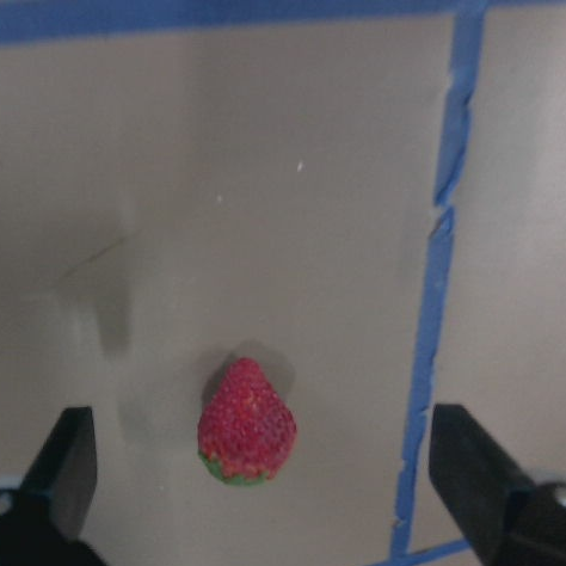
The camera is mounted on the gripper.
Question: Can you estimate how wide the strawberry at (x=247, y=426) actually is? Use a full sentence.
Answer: For the strawberry at (x=247, y=426), the width is 2.9 cm.

